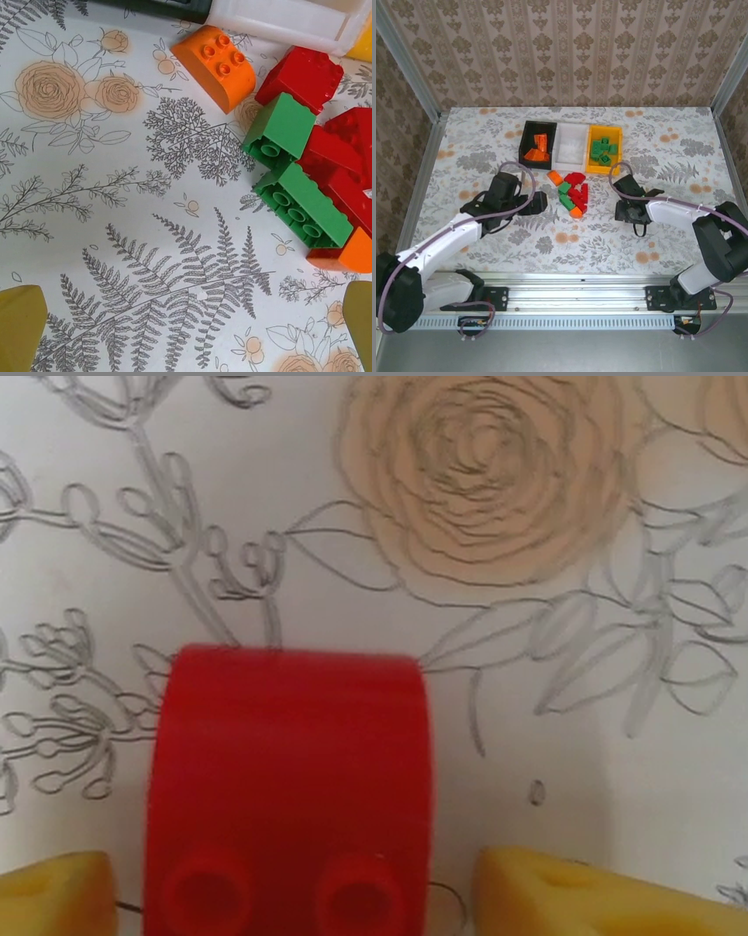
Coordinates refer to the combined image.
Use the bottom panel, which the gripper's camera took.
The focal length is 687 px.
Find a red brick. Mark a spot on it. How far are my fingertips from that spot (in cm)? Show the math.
Where the fingertips would meet: at (294, 880), depth ≈ 9.3 cm
Red brick: at (291, 831), depth ≈ 7.2 cm
Forward = object depth - fingertip depth = 7.2 - 9.3 = -2.1 cm
Right of the fingertips ≈ -0.1 cm
Down from the fingertips ≈ -1.3 cm
Straight-line distance = √(forward² + right² + down²) = √((-2.1)² + (-0.1)² + (-1.3)²) = 2.5 cm
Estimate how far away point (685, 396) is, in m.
0.087
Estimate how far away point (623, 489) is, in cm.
8.9
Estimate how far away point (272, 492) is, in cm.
9.0
